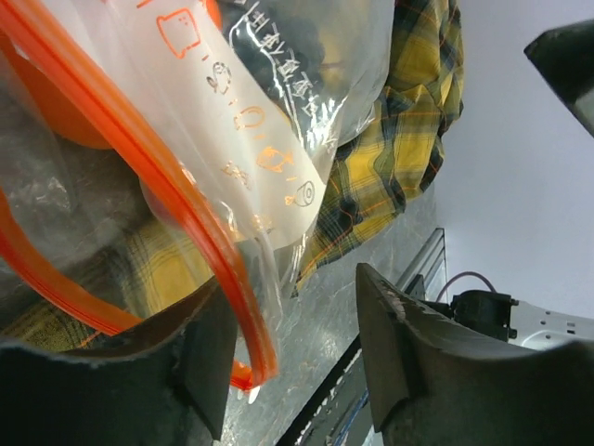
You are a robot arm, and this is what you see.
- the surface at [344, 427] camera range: 0.403 m.
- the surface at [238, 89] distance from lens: 0.116 m.
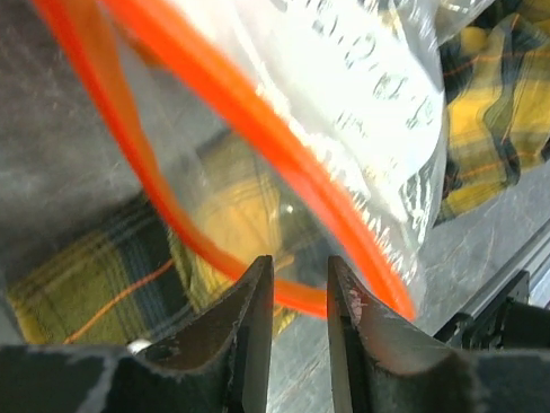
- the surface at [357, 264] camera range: 0.125 m.
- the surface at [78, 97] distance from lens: 0.162 m.
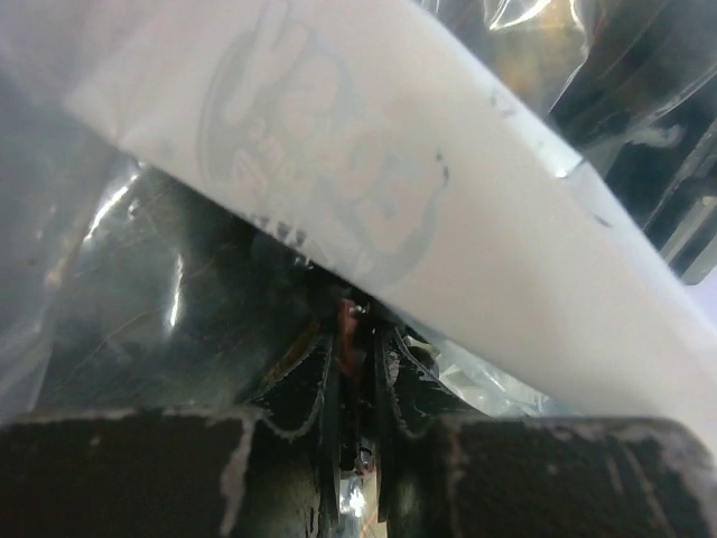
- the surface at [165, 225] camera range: 0.112 m.
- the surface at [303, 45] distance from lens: 0.077 m.
